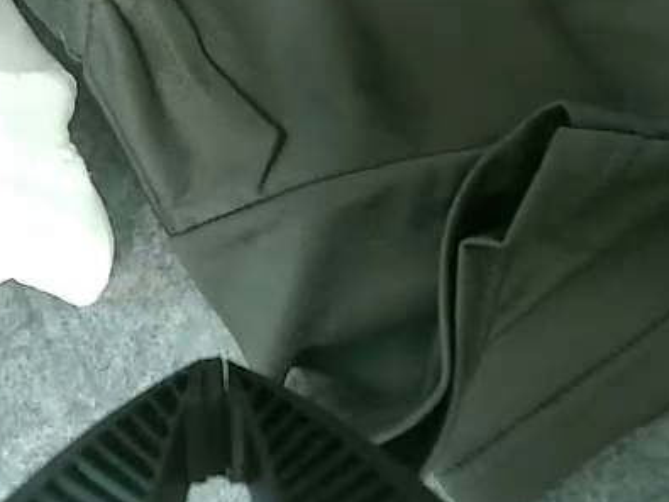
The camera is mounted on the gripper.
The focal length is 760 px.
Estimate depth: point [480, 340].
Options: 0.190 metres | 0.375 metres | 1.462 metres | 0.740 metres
0.190 metres
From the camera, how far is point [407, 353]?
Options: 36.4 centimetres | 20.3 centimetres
20.3 centimetres
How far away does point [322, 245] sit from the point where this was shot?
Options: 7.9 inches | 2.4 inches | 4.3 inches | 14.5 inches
7.9 inches
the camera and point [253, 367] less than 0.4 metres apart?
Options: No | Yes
Yes
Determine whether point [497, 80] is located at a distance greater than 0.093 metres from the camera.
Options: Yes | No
Yes
